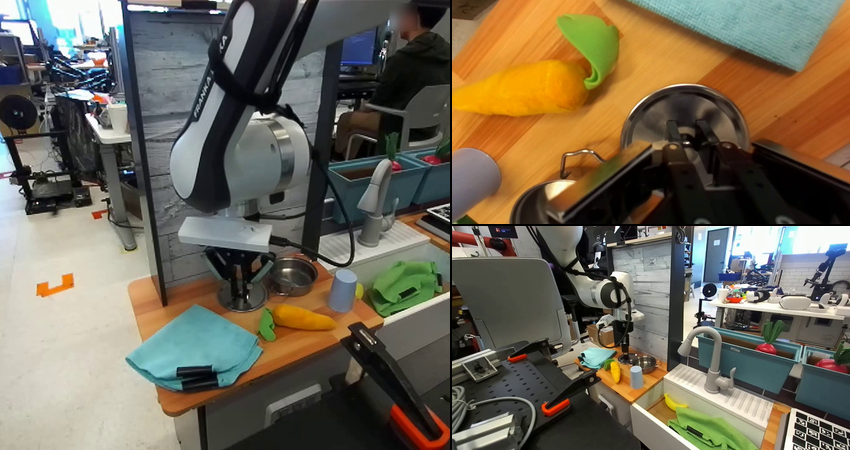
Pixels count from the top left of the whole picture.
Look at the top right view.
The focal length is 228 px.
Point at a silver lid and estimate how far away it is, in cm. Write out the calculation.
Pixel: (646, 127)
Endpoints: (628, 116), (742, 117)
Apparent size = √((742 − 628)² + (117 − 116)²) = 114 px
Real size ≈ 8.6 cm
Depth = focal length × real size ÷ apparent size = 228 × 8.6 ÷ 114 = 17.2 cm
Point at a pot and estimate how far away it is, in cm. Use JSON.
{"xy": [527, 202], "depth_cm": 18.5}
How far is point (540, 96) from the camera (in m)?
0.138
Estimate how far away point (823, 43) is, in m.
0.155
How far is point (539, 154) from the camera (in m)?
0.194
